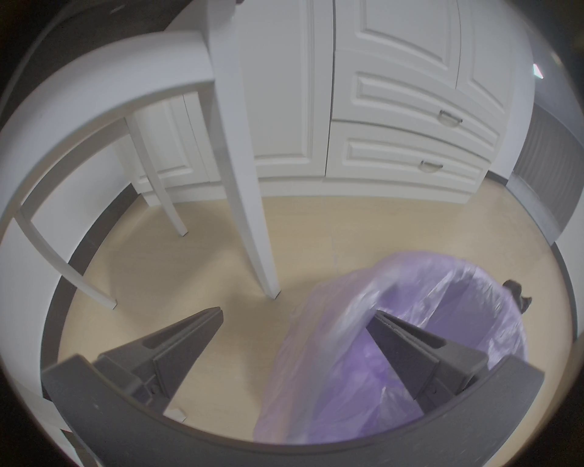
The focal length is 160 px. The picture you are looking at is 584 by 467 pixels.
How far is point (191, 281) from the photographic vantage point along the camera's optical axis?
35.1 centimetres

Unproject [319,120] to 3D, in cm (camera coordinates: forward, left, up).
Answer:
(36.6, -7.4, 30.9)

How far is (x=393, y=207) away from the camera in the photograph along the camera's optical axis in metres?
0.521

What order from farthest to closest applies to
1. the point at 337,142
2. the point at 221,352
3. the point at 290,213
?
the point at 290,213, the point at 337,142, the point at 221,352

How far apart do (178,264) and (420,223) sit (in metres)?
0.793

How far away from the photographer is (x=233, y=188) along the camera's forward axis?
13.1cm

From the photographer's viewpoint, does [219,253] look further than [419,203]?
No

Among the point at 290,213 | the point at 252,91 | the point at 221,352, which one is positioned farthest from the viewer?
the point at 290,213

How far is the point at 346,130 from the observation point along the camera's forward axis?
383mm

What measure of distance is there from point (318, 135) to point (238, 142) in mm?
379

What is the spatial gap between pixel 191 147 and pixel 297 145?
338mm

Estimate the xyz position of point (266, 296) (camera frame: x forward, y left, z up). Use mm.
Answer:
(328, 55, -136)

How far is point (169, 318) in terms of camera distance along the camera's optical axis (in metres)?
0.283

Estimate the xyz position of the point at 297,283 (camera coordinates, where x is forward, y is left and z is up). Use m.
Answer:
(0.348, -0.013, -0.112)

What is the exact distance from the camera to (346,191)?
0.549 meters

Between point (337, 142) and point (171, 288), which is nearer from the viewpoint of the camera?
point (171, 288)

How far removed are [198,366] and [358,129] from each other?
0.692 meters

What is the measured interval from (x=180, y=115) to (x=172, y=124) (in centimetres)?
4.0

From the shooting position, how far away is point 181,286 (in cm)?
34.1

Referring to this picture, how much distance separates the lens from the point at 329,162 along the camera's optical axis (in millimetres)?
461

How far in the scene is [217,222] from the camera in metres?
0.493

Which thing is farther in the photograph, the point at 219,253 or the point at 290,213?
the point at 290,213

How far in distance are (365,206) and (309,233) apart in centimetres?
24.6
